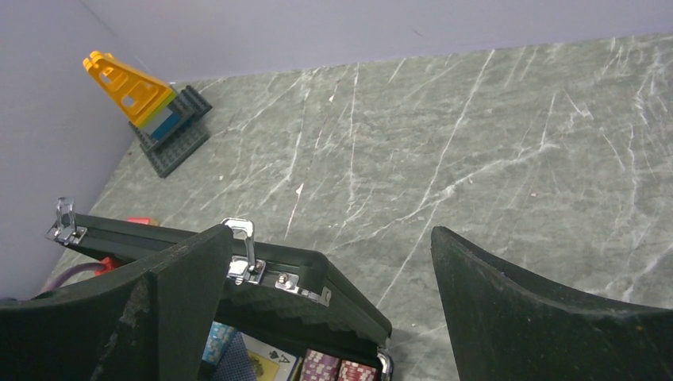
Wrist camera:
1. is the silver latch at (66, 233) more right than the gripper fingers
Return a boolean.
False
2. How deep is the silver latch at (66, 233) relative to the fingertips, in the gripper's pointing direction in centimetres? Leave out the unit.
8.0
